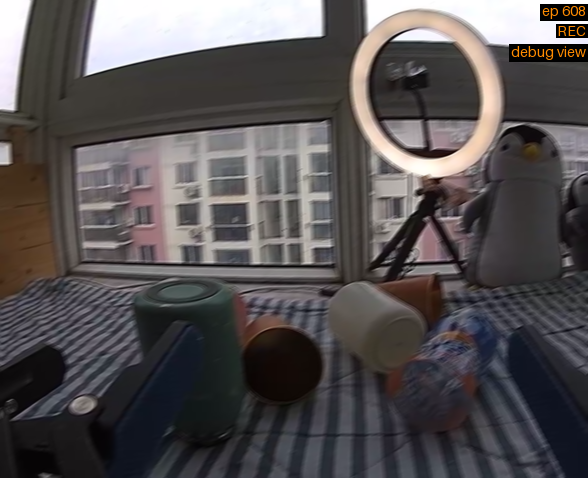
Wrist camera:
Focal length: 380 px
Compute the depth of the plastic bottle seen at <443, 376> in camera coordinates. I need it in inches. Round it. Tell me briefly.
That's 9 in.
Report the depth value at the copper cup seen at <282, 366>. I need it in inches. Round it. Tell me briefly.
It's roughly 13 in from the lens.
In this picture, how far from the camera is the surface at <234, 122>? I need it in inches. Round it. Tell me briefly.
It's 28 in away.
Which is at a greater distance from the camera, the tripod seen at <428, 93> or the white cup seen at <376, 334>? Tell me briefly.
The tripod sits farther back.
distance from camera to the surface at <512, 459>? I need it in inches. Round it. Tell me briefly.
I'd estimate 8 in.
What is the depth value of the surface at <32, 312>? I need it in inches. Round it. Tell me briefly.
Somewhere near 21 in.
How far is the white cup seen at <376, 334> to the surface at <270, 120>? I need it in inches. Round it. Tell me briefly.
Somewhere around 19 in.
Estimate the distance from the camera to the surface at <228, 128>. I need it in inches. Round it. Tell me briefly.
I'd estimate 29 in.
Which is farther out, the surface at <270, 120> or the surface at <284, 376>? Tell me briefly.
The surface at <270, 120>, I'd say.
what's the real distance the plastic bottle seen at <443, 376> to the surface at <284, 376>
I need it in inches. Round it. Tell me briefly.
I get 6 in.
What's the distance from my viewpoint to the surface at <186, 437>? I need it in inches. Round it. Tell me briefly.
About 10 in.
